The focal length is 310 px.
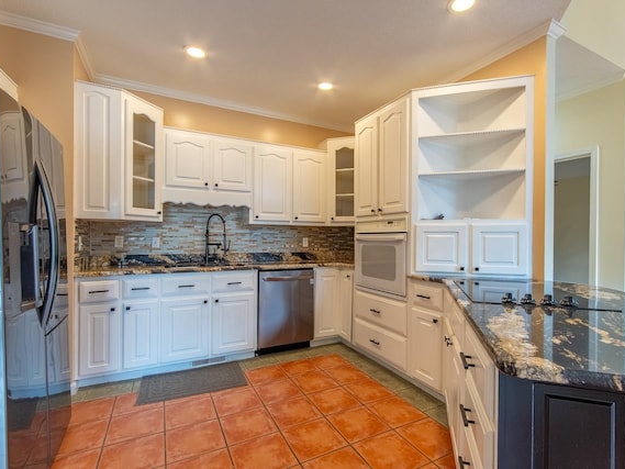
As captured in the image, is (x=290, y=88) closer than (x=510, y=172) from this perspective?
No

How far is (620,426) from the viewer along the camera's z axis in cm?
64

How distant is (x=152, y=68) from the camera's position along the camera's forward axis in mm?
2733

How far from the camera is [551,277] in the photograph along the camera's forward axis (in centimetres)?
202

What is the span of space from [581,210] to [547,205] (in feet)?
7.94

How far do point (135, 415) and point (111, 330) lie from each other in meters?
0.70

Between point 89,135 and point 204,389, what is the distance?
2110mm

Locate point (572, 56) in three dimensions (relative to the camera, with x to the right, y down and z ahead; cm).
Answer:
(201, -137, 233)

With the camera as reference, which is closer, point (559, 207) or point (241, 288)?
point (241, 288)

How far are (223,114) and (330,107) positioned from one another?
118 centimetres

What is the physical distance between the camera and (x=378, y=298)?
2706 mm

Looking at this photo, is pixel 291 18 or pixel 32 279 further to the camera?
pixel 291 18

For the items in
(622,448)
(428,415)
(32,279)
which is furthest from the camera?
(428,415)

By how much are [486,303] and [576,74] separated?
2.62 m

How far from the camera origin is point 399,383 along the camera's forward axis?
2.43 metres

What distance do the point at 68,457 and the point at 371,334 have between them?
2136 mm

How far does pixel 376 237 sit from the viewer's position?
2.69m

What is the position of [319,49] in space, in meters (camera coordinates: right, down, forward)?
(0.06, -1.43, 2.41)

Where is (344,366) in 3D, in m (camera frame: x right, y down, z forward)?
(0.29, 1.17, 2.76)

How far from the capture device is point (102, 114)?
246cm

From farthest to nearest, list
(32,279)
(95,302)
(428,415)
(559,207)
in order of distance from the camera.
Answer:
(559,207)
(95,302)
(428,415)
(32,279)

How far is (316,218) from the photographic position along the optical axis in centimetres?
359

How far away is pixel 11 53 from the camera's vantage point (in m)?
2.17
